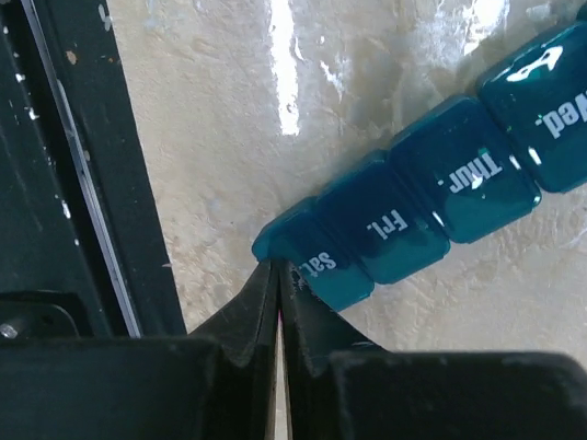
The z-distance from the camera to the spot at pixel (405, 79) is 5.4 inches.
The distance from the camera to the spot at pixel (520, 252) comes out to 6.1 inches.
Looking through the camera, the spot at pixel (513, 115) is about 4.5 inches away.
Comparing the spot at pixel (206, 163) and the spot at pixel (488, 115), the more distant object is the spot at pixel (206, 163).
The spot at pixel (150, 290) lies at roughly 8.1 inches from the camera.
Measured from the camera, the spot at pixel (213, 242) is 7.2 inches away.
